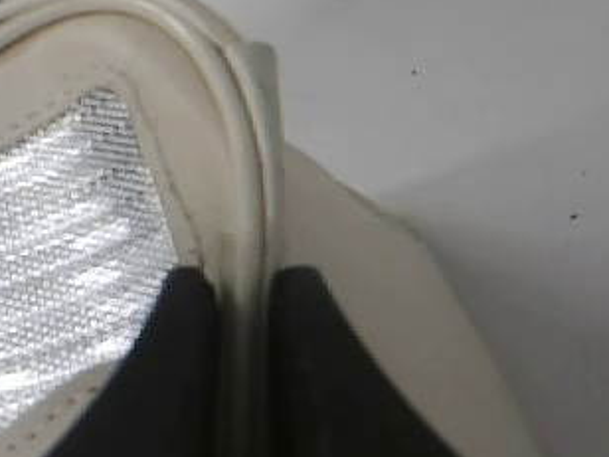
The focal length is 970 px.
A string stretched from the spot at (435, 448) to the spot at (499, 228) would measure 0.18m.
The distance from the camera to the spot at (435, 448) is 0.08m.
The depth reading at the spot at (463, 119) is 0.26m.
